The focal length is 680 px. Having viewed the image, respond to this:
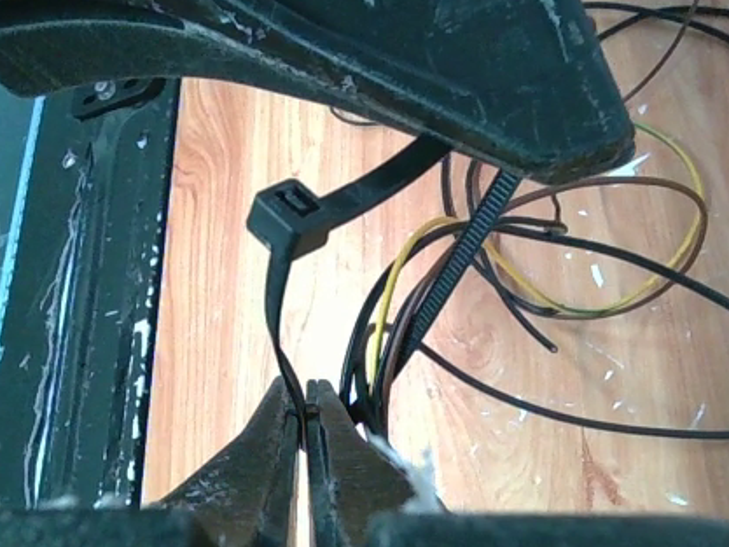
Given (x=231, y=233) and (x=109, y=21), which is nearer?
(x=109, y=21)

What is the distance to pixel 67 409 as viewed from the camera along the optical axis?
0.353m

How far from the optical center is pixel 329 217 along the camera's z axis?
3.85 inches

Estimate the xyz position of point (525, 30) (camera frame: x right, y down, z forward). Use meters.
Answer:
(0.021, -0.031, 0.091)

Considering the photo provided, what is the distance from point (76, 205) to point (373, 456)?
362mm

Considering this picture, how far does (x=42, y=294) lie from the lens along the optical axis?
1.288 ft

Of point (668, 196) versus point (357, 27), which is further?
point (668, 196)

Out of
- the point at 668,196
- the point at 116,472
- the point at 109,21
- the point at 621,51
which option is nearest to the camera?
the point at 109,21

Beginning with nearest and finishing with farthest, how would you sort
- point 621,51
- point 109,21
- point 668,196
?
point 109,21 → point 668,196 → point 621,51

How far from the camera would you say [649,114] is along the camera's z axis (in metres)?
0.276

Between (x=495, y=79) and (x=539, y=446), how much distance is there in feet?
0.610

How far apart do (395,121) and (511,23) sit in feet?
0.066

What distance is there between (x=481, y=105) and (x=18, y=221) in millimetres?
416

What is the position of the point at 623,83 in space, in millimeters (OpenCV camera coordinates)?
(103, -76, 285)

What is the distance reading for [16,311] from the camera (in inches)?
15.64

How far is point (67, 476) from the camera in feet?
1.106

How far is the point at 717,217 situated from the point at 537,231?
6.2cm

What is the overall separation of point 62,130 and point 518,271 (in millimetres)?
325

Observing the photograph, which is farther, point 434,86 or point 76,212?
point 76,212

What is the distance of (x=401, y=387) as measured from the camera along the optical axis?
277 mm

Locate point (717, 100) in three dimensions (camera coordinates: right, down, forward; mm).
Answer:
(131, -64, 266)

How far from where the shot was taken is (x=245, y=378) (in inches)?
12.20

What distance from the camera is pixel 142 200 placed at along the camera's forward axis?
15.25 inches
